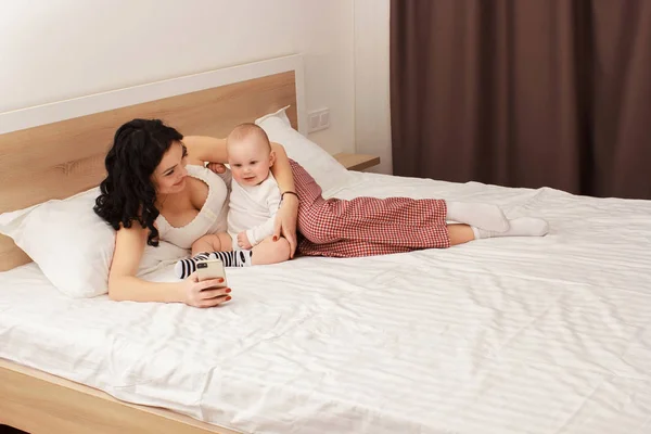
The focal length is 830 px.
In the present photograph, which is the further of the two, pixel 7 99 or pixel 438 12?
pixel 438 12

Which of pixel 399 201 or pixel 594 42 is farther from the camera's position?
pixel 594 42

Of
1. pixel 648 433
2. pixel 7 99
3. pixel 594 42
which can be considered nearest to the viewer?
pixel 648 433

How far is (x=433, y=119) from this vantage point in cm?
377

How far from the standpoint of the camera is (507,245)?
242cm

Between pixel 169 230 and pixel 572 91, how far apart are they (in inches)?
70.9

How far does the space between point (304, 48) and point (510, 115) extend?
0.95 m

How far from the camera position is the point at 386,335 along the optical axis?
1.87m

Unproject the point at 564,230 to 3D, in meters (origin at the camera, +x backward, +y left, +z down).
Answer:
(-2.51, -0.73, 0.04)

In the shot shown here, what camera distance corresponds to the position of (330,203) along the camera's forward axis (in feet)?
8.23

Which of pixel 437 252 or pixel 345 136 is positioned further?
pixel 345 136

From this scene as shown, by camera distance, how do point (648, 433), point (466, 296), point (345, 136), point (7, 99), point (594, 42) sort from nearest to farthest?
point (648, 433), point (466, 296), point (7, 99), point (594, 42), point (345, 136)

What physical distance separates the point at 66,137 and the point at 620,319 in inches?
65.9

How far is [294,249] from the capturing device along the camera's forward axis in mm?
2457

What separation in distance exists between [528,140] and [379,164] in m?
0.80

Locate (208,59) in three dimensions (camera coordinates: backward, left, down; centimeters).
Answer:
(-315, 44, -60)

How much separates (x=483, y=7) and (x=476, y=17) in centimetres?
7

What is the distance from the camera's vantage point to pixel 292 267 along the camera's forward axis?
237cm

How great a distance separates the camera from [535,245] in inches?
94.3

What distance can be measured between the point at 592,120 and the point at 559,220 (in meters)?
0.97

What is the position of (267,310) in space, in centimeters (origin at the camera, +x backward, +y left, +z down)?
(-205, 14, 23)

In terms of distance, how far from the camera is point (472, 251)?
2.40 m

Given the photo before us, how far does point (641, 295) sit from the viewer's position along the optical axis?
202 cm
